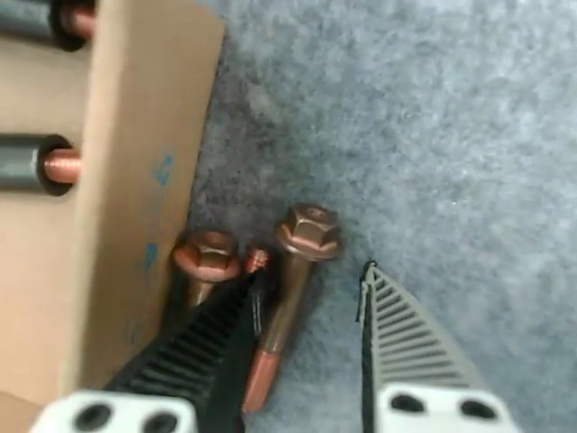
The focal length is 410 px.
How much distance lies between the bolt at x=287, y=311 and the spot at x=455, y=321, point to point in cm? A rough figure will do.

5

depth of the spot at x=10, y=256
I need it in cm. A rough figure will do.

14

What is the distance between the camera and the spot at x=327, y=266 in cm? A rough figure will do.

13

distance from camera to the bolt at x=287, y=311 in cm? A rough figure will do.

12

